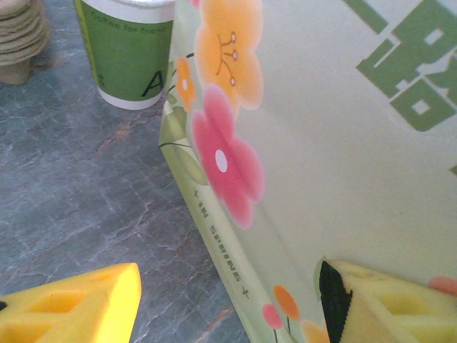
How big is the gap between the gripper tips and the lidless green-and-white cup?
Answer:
The gap is 6.7 in.
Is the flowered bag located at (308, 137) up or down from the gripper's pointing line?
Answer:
Shift up.
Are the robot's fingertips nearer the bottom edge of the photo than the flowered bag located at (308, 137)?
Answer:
Yes.
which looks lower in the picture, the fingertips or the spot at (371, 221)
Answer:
In the picture, the fingertips appear lower than the spot at (371, 221).
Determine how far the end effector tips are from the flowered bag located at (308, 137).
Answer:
Roughly 2.1 in.
